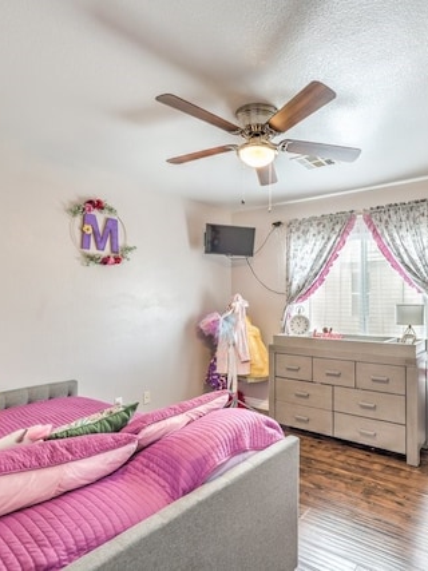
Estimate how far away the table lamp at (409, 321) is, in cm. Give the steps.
Edge pixels: (409, 303), (409, 343)
Actual size: about 35.5 cm
Size in pixels = 343 - 303 = 40 px
Focal length: about 370 px
Depth = focal length * actual size / size in pixels = 370 * 35.5 / 40 = 328.4 cm
